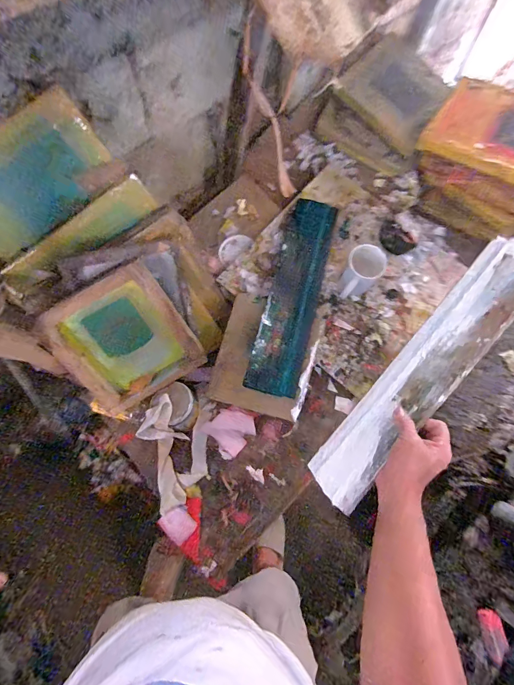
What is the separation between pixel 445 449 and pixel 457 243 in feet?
2.050

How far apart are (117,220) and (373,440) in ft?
2.127

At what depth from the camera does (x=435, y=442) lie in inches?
19.82

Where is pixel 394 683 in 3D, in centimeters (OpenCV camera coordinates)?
(14.0, 35.0, 34.9)

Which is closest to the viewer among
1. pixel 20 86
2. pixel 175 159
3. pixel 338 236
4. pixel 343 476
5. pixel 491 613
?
pixel 343 476

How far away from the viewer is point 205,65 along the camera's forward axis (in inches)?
33.31

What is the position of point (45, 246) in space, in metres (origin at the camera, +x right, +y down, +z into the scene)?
(-0.433, -0.197, 0.710)

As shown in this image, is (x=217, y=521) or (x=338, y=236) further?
(x=338, y=236)

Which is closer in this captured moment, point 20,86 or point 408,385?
point 408,385

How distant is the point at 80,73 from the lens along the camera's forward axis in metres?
0.684

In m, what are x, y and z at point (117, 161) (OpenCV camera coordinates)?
(-0.305, -0.394, 0.759)

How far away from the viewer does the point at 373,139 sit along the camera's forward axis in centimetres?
95.1

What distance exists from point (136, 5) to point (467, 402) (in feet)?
5.442

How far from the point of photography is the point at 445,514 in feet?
4.581

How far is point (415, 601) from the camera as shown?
1.290 ft

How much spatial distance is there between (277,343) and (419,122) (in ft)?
2.396

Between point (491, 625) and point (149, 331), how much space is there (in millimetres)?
1520

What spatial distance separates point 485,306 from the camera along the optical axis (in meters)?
0.537

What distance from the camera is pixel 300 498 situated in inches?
28.14

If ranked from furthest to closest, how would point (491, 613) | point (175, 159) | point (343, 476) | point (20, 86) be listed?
point (491, 613)
point (175, 159)
point (20, 86)
point (343, 476)

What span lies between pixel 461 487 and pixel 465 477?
46mm

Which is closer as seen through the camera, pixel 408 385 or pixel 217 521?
pixel 408 385

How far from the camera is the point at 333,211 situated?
2.974 feet
